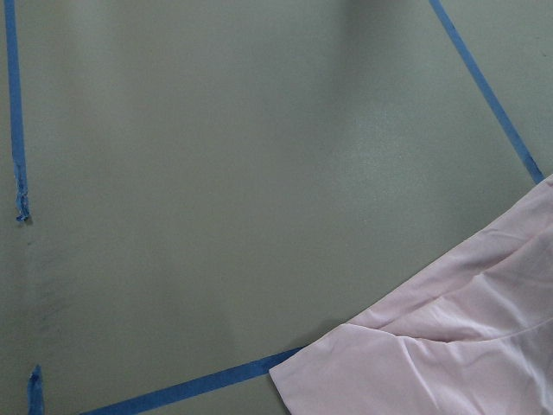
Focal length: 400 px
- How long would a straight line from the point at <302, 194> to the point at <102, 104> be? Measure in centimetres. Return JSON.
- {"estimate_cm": 18.9}
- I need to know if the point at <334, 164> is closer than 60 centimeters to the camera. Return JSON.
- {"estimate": true}
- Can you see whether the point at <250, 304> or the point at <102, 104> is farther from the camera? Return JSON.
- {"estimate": "point at <102, 104>"}
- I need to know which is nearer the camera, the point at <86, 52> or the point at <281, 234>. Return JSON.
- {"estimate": "point at <281, 234>"}
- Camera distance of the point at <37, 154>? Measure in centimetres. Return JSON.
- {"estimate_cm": 32.5}
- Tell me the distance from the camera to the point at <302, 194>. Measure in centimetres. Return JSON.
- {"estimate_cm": 31.5}
